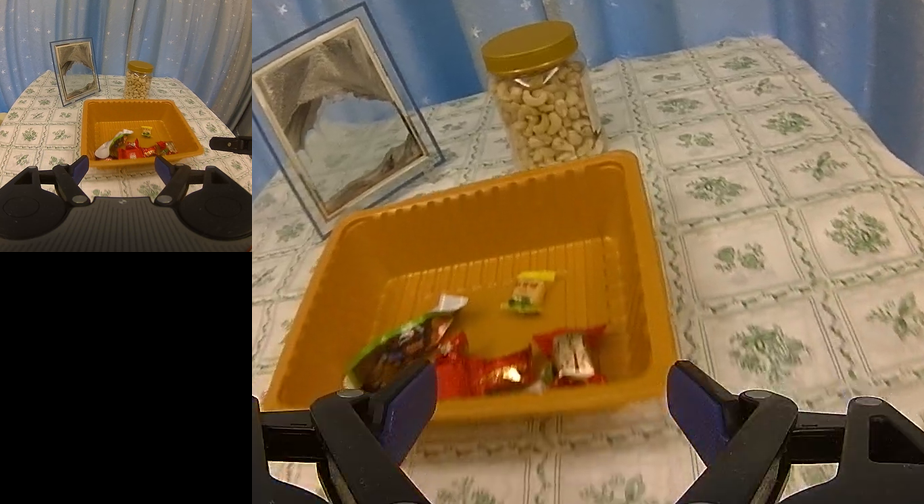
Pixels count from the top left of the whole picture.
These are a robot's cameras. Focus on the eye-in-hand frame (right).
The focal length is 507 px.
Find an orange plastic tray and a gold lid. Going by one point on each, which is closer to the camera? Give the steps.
Orange plastic tray: pixel (331, 295), depth ~ 38.4 cm
Gold lid: pixel (530, 47), depth ~ 44.2 cm
Depths: 38.4 < 44.2
Closer: orange plastic tray
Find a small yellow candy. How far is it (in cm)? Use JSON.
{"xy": [530, 291], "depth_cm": 38.0}
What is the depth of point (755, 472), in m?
0.07
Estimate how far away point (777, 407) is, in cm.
8.5
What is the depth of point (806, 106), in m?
0.49
